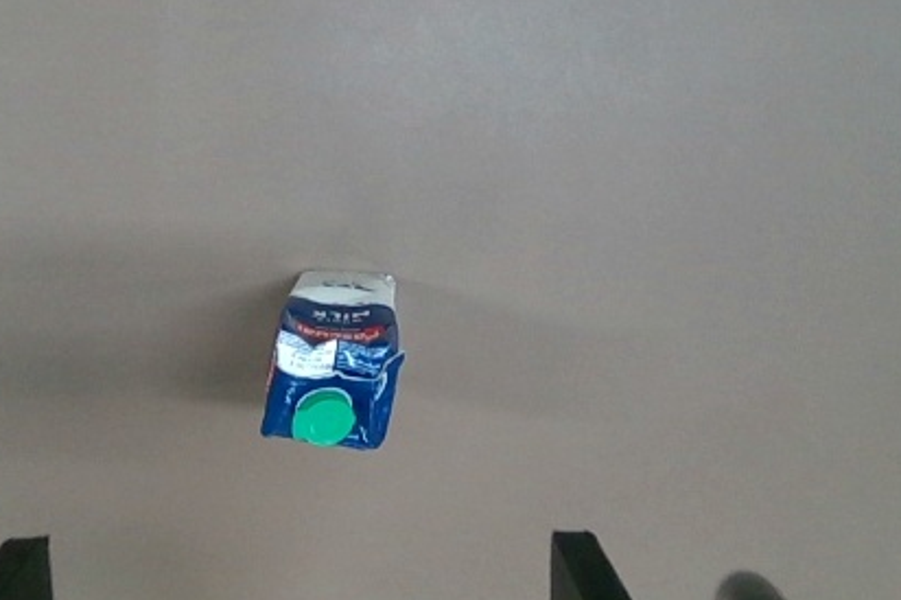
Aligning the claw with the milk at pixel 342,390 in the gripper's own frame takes 0.2 in to the right and 2.3 in down.
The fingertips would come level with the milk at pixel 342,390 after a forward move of 11.8 in.
